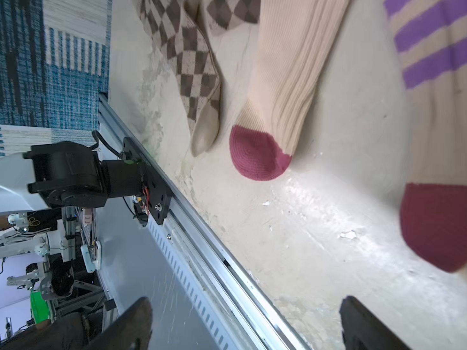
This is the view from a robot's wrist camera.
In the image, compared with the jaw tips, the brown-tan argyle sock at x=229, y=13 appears higher.
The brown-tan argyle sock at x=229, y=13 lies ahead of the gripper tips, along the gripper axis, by 0.19 m.
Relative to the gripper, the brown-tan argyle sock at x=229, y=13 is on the left.
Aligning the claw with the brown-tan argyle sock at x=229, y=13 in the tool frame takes 0.02 m left and 0.14 m up.
